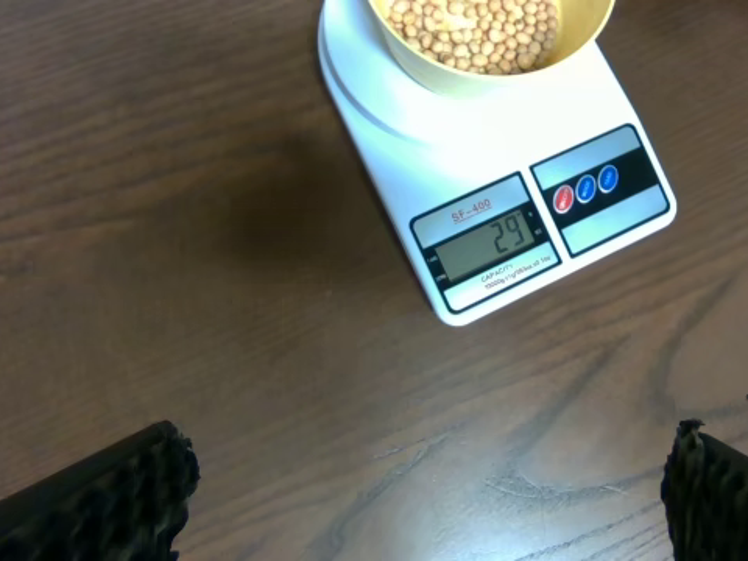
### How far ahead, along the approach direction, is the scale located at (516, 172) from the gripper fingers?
That'd be 202 millimeters.

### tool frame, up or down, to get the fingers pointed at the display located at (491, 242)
Shift down.

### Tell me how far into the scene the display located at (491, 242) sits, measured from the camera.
271 millimeters.

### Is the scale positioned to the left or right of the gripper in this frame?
My answer: right.

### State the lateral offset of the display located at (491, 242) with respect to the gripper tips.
Should be 30 millimeters right.

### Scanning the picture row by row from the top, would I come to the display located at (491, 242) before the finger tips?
Yes.

